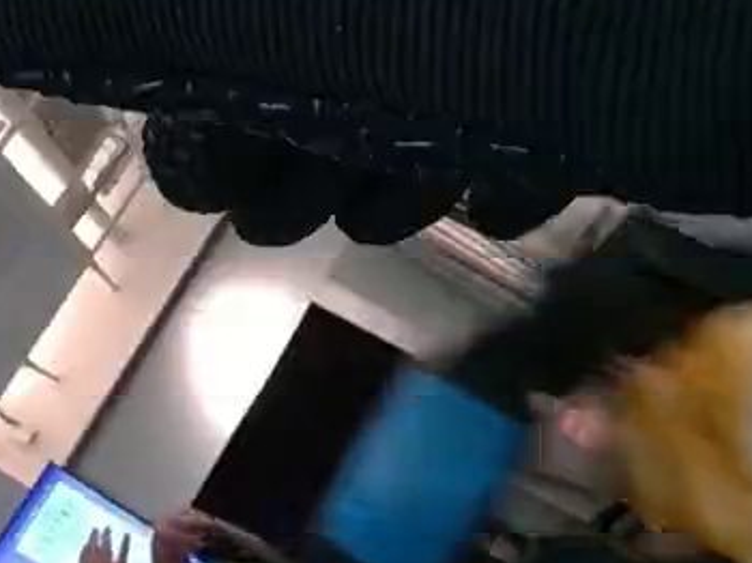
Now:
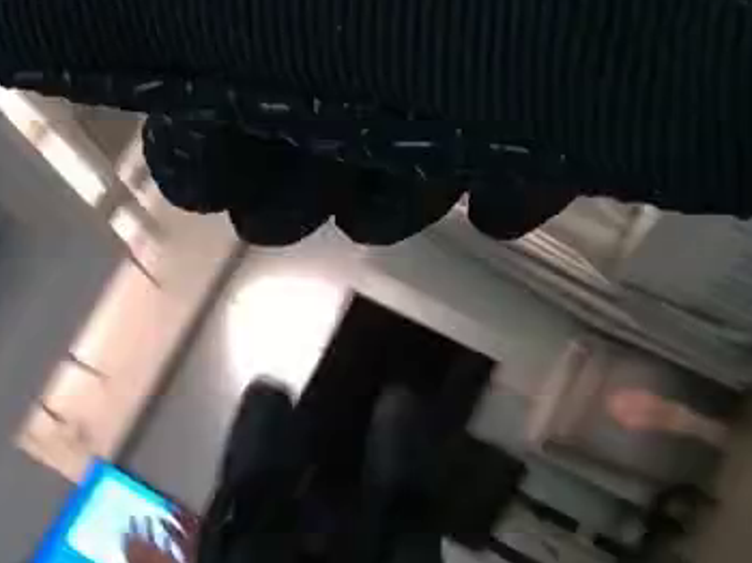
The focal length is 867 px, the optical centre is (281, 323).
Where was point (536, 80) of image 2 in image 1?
on the gripper
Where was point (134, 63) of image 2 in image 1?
on the gripper
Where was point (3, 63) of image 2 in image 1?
on the gripper
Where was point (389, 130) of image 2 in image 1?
on the gripper
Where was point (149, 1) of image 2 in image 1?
on the gripper
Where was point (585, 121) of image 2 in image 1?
on the gripper
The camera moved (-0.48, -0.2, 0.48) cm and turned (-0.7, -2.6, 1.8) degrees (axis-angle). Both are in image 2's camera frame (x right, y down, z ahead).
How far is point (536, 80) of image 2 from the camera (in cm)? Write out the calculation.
In image 1: it moves with the camera, so can't triangulate
Depth ≈ 6.0 cm
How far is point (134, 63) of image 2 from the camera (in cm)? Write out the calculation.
In image 1: it moves with the camera, so can't triangulate
Depth ≈ 7.2 cm
